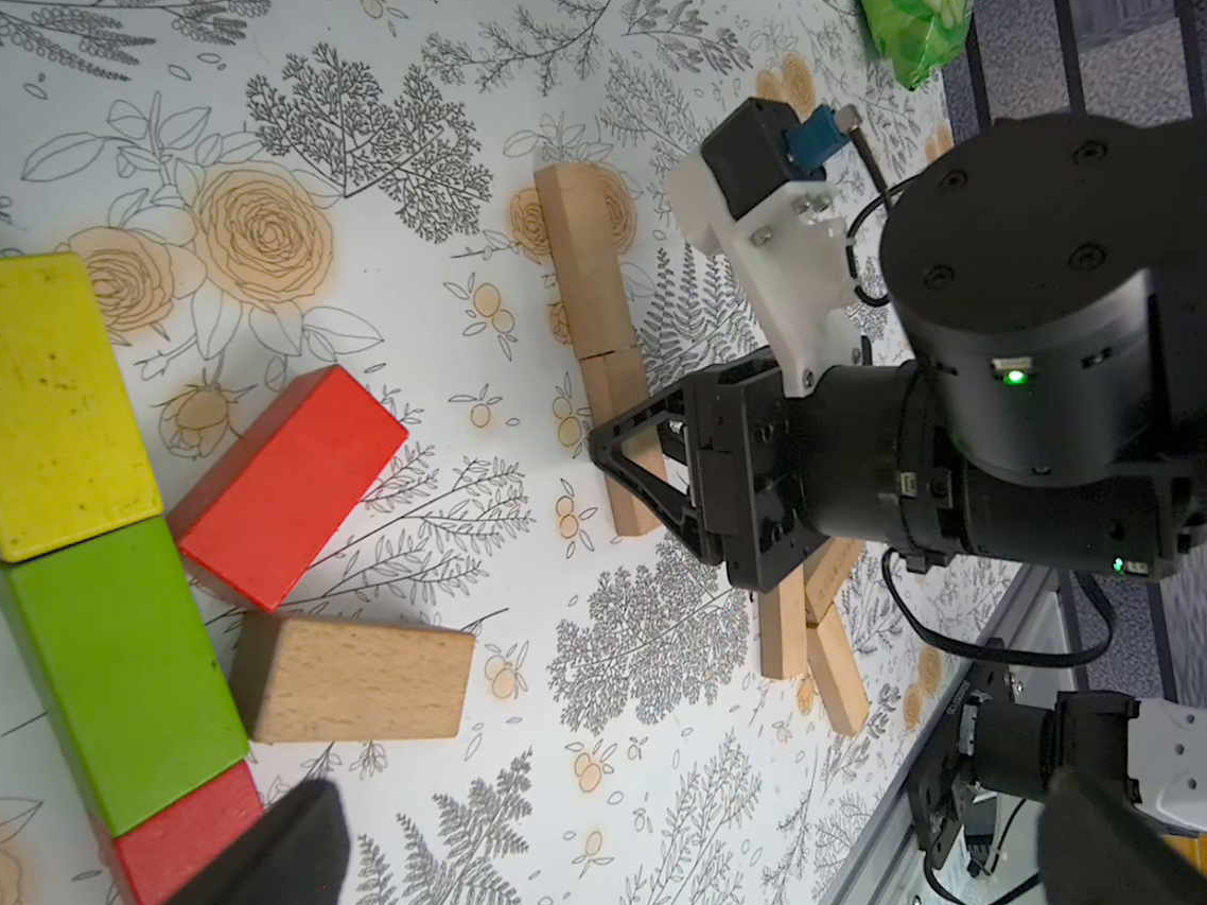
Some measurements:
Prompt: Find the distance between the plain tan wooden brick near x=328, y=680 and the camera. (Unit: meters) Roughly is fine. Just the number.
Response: 0.19

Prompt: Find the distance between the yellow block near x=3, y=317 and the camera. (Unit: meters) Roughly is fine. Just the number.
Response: 0.15

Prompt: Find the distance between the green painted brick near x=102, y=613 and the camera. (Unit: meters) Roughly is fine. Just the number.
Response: 0.16

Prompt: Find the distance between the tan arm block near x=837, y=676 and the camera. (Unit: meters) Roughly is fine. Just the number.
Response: 0.41

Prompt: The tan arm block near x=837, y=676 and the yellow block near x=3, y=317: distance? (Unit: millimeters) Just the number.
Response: 389

